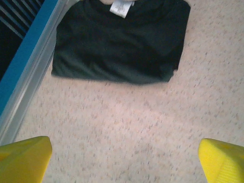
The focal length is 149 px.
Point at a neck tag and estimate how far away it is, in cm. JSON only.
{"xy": [122, 6], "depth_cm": 25.8}
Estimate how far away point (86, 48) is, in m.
0.270
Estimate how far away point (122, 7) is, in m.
0.258
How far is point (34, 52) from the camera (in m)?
0.328
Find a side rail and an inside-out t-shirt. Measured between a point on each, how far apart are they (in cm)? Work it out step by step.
Side rail: at (27, 76), depth ≈ 31.3 cm
Inside-out t-shirt: at (118, 46), depth ≈ 25.7 cm
Gap across the image ≈ 20.1 cm
Depth gap = 31.3 - 25.7 = 5.6 cm
Total distance = sqrt(gap across the image^2 + depth gap^2) = sqrt(20.1^2 + 5.6^2) = 20.9 cm
